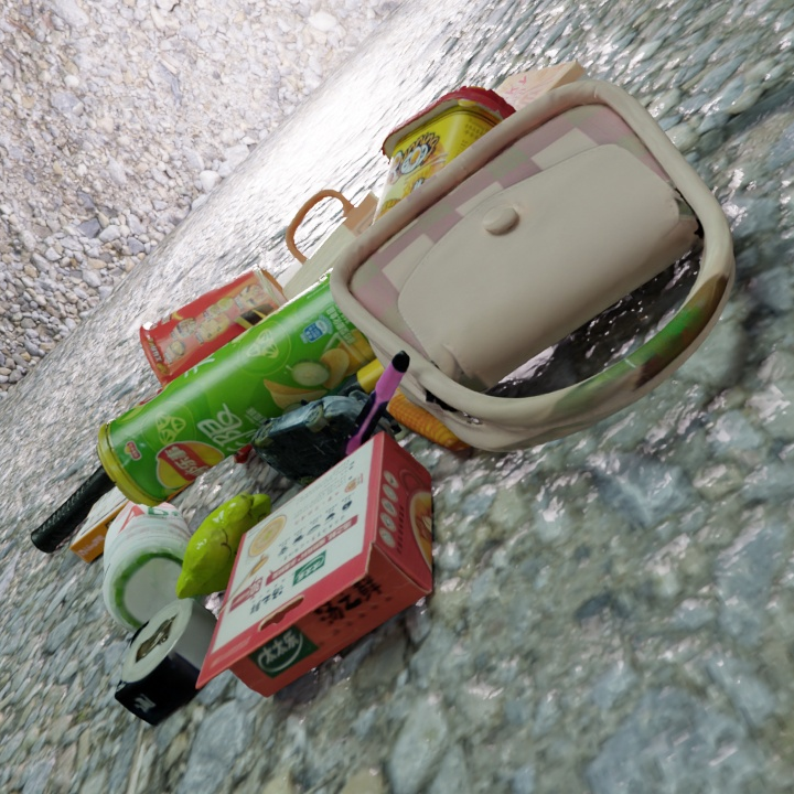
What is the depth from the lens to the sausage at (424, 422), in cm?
61.1
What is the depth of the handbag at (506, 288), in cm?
50.9
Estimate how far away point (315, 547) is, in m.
0.499
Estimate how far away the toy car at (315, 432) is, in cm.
64.8
